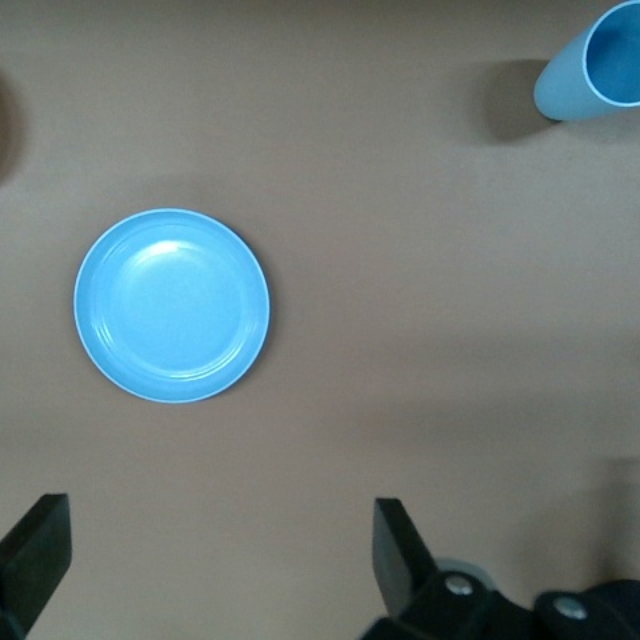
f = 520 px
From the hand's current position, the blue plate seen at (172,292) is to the left.
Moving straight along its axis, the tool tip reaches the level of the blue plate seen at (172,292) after 0.379 meters.
